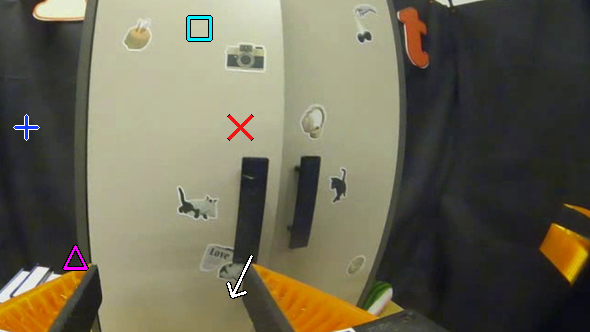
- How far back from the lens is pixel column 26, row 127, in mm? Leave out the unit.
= 467
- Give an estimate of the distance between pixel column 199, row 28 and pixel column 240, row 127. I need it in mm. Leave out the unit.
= 144
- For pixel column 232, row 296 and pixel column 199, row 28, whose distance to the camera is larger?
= pixel column 232, row 296
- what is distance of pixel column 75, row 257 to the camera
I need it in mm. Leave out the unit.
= 591
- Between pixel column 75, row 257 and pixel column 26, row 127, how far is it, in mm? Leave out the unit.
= 413
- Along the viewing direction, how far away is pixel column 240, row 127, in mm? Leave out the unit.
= 333
